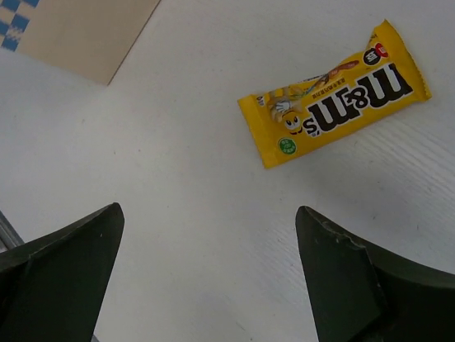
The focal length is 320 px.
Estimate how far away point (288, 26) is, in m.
0.284
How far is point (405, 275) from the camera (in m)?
0.072
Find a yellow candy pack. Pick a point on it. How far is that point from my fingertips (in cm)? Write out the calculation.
Where the fingertips would meet: pixel (209, 212), depth: about 14.9 cm
Yellow candy pack: pixel (297, 118), depth: about 26.1 cm
Ahead = object depth - fingertip depth = 26.1 - 14.9 = 11.2 cm
Right of the fingertips: about 6.6 cm
Down from the fingertips: about -6.3 cm
Distance = sqrt(ahead^2 + right^2 + down^2) = sqrt(11.2^2 + 6.6^2 + (-6.3)^2) = 14.4 cm
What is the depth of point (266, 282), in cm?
29.4
